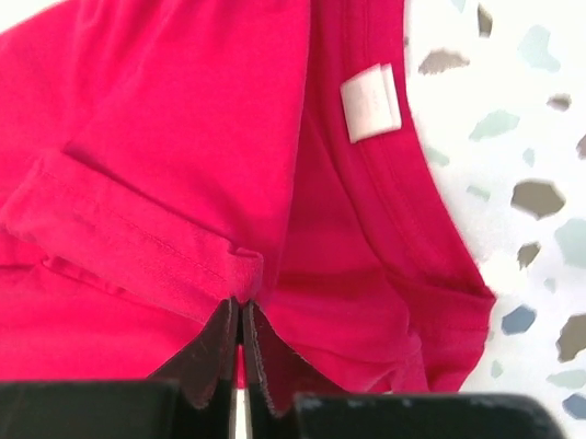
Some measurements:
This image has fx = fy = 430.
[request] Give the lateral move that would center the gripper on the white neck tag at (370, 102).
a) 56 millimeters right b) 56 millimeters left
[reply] a
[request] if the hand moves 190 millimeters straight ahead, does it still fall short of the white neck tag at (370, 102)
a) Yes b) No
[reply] b
